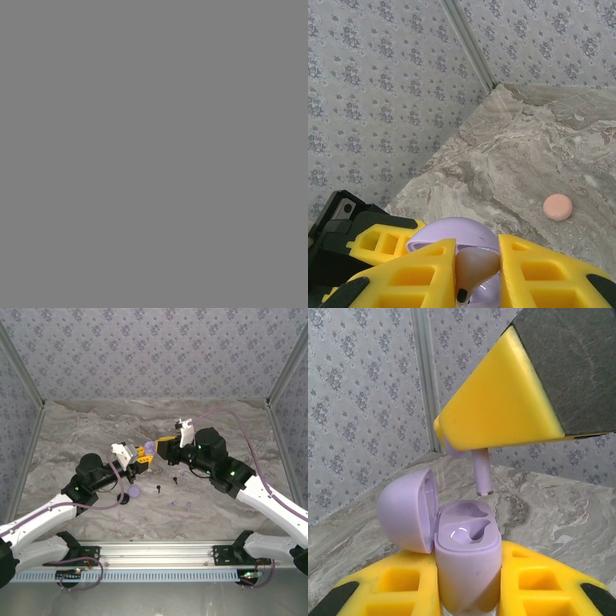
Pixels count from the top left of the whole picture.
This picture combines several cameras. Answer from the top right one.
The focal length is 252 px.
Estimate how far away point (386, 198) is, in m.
0.75
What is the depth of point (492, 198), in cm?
53.3
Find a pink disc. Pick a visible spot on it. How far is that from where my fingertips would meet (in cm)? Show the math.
Where the fingertips would meet: at (477, 249), depth ≈ 9.3 cm
Pink disc: at (558, 206), depth ≈ 42.9 cm
Forward = object depth - fingertip depth = 42.9 - 9.3 = 33.6 cm
Right of the fingertips ≈ 14.2 cm
Down from the fingertips ≈ 5.5 cm
Distance = √(forward² + right² + down²) = √(33.6² + 14.2² + 5.5²) = 36.9 cm
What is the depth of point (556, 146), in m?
0.55
